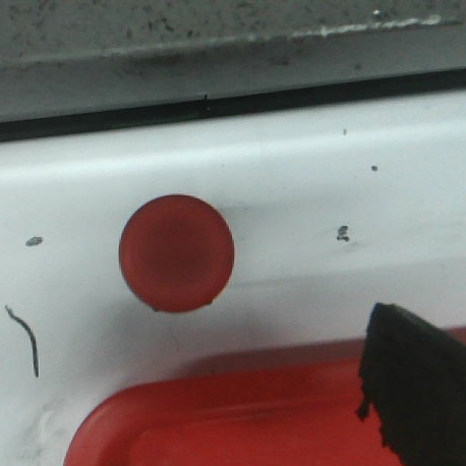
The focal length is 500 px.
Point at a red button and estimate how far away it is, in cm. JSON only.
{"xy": [177, 251], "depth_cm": 16.3}
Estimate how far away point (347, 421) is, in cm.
22.3
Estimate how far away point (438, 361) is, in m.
0.078
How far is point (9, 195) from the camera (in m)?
0.242
